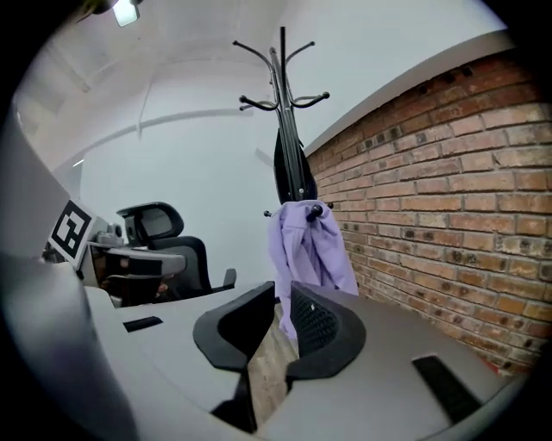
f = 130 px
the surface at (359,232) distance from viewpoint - 0.631 metres
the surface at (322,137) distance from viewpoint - 0.620 metres
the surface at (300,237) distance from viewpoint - 0.222 metres
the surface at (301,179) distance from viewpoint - 0.335 metres
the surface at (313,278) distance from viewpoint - 0.224 metres
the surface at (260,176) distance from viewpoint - 1.184 metres
